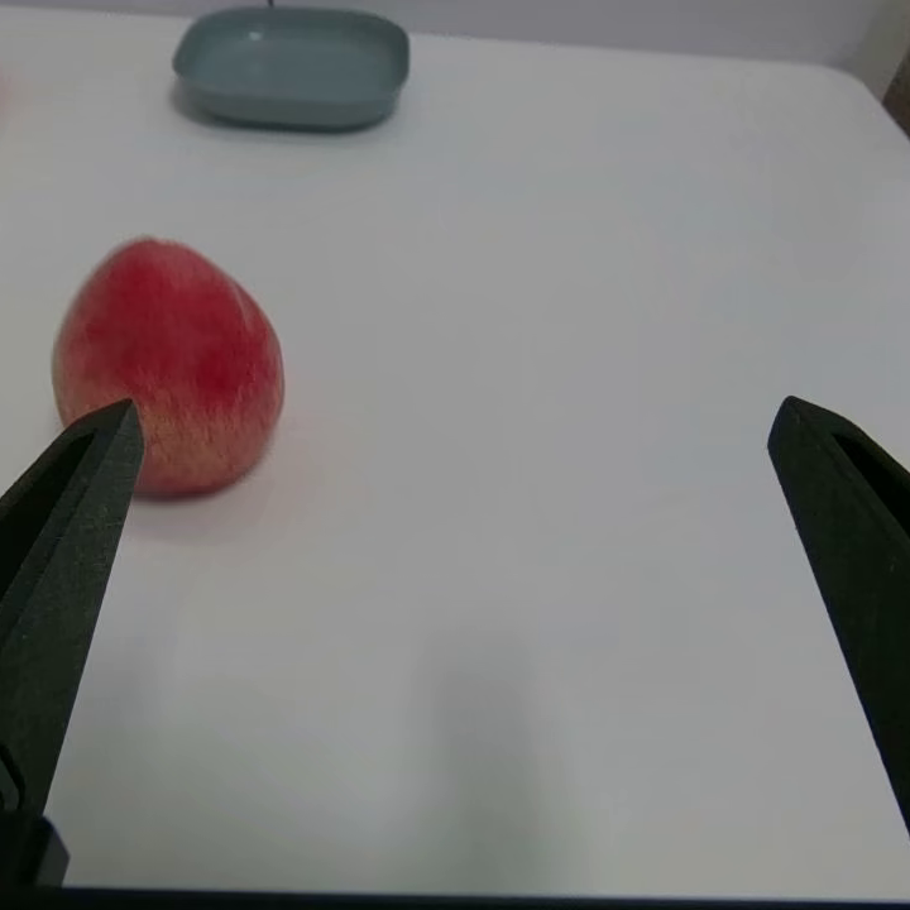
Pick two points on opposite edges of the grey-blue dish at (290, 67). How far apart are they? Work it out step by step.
Actual size ~ 13.8 cm
Edge pixels: (173, 63), (407, 73)
Size in the image = sqrt((407 - 173)**2 + (73 - 63)**2) = 234 px
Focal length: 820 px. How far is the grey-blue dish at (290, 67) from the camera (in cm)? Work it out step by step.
Distance = focal length * actual size / size in the image = 820 * 13.8 / 234 = 48.4 cm
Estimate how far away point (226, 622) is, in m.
0.24
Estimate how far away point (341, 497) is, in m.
0.28
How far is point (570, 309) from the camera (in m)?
0.36
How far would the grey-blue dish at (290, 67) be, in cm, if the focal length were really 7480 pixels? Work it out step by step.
Distance = focal length * actual size / size in the image = 7480 * 13.8 / 234 = 441.1 cm
